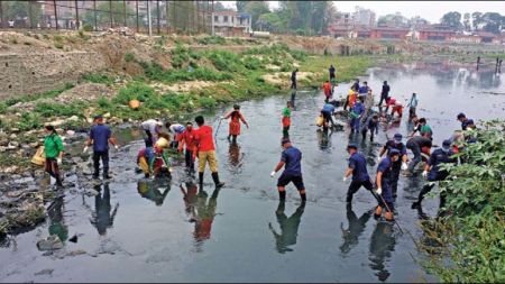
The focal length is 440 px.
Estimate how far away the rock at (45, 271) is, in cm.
788.3
